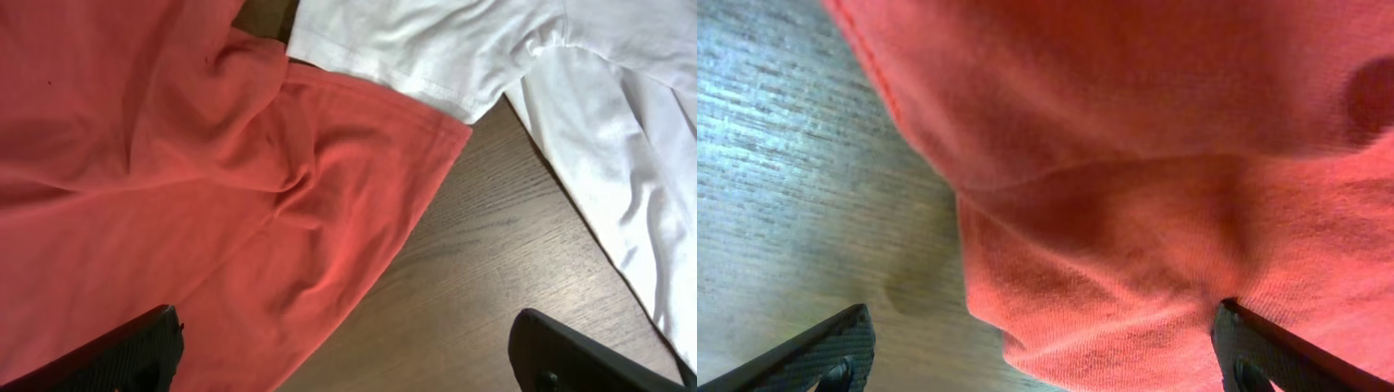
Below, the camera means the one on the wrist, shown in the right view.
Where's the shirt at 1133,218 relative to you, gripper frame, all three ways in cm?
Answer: right by 2.0 centimeters, up by 3.3 centimeters, back by 0.2 centimeters
